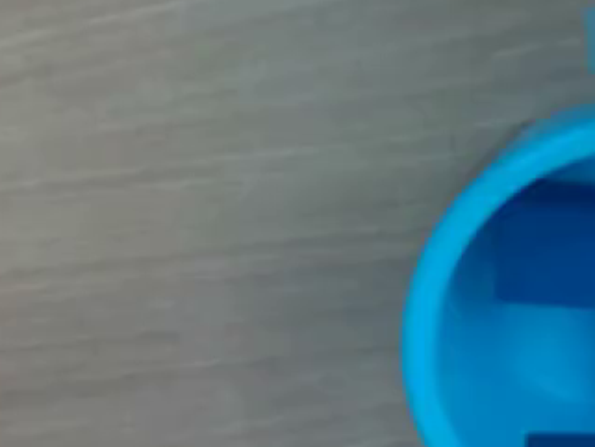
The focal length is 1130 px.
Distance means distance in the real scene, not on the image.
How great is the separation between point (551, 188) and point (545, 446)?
0.124 metres

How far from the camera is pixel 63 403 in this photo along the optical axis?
1.118 ft

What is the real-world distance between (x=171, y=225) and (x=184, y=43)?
2.01 inches

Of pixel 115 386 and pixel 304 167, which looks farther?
pixel 115 386

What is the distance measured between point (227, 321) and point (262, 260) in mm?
21

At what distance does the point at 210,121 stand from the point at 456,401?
0.105 metres

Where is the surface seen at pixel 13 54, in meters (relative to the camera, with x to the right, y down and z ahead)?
(-0.076, -0.046, 0.314)

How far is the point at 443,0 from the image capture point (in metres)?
0.288

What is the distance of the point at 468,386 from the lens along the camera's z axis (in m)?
0.267

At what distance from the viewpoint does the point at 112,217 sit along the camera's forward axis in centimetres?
32.2

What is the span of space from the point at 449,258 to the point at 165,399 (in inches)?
5.21

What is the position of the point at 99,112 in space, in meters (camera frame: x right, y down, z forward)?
(-0.054, -0.031, 0.314)

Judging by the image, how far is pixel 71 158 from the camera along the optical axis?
320 mm

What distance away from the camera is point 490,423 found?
266 millimetres

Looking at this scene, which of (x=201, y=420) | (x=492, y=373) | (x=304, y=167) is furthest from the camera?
(x=201, y=420)

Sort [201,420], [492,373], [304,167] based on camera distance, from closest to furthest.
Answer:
[492,373] → [304,167] → [201,420]

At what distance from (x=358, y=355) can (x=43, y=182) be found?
10.0 centimetres

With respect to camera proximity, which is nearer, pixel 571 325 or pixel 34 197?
pixel 571 325

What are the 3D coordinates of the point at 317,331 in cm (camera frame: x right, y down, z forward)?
(0.6, 3.0, 32.0)

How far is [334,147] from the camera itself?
304mm

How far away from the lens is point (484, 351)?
28.9 cm

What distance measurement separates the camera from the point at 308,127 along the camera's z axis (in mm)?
304

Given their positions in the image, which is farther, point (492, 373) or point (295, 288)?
point (295, 288)
